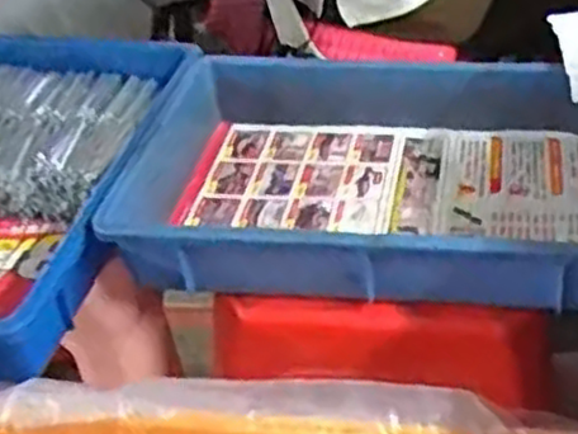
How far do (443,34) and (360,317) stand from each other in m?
0.58

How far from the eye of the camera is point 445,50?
3.786ft

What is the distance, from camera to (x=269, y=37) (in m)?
1.18

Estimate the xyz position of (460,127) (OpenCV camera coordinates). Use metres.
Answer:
(0.176, -0.092, 0.880)

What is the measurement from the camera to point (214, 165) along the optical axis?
34.19 inches

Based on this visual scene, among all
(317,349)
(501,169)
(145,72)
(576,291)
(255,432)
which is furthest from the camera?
(145,72)

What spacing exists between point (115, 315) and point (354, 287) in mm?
241

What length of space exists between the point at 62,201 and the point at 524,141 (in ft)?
1.46

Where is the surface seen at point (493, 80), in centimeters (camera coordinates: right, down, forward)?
(20.1, -13.4, 84.0)

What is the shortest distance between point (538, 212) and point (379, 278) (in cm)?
19.2

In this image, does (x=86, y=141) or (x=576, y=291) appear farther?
(x=86, y=141)

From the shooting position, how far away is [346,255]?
669mm

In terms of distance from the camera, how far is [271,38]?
1.18 meters

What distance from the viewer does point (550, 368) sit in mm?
677

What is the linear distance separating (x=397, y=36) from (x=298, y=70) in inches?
12.92

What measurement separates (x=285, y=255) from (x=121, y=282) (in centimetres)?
19.3

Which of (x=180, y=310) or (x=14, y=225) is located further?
(x=180, y=310)

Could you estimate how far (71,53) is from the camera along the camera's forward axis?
0.96m

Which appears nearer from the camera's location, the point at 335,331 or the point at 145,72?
the point at 335,331

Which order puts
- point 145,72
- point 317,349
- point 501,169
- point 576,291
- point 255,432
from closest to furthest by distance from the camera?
point 255,432 → point 576,291 → point 317,349 → point 501,169 → point 145,72

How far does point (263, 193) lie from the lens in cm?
83.5

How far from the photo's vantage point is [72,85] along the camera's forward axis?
2.977 ft

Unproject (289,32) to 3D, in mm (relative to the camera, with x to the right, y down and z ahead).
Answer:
(2, -245, 1165)
